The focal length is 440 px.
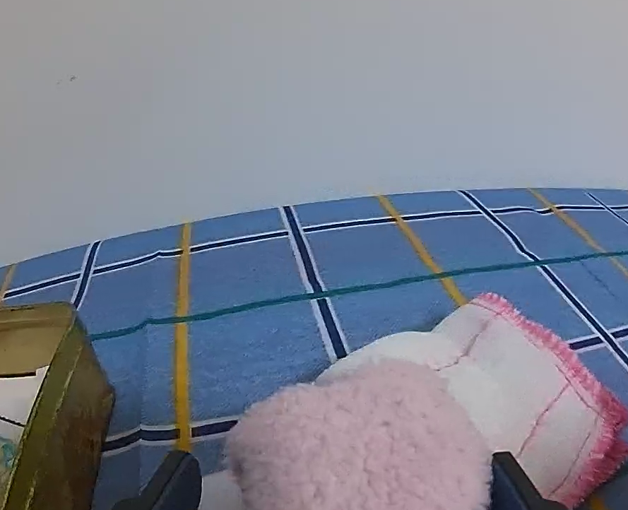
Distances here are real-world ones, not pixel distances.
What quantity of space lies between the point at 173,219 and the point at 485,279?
0.215m

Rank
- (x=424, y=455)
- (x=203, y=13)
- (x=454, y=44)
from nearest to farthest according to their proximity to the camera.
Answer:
(x=424, y=455)
(x=203, y=13)
(x=454, y=44)

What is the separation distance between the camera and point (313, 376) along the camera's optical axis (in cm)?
18.0

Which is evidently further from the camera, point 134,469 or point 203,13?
point 203,13

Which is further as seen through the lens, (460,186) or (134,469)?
(460,186)

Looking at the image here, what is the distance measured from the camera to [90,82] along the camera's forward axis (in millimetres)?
241

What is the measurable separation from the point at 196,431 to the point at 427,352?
0.094 metres

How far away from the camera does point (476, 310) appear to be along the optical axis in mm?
172

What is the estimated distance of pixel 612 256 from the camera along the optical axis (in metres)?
0.266

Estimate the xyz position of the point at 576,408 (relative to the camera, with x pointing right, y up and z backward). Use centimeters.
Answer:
(9.6, -5.2, -13.1)

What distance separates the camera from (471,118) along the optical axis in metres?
0.315

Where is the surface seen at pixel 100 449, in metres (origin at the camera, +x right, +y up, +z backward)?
(-0.087, -0.073, -0.146)

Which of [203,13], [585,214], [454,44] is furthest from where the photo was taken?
[585,214]

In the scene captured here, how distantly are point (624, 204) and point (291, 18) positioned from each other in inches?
13.68

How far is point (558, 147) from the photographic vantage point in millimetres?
345

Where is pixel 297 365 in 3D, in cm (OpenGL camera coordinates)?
(-0.7, -4.8, -18.6)

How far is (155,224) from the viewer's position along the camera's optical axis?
30.4 cm

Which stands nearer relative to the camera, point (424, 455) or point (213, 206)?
point (424, 455)

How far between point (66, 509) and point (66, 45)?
10.18 inches

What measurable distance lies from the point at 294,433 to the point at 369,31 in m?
0.262

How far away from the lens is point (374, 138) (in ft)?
1.019

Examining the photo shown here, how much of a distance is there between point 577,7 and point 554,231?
19.8cm

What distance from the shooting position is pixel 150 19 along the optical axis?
0.231 meters
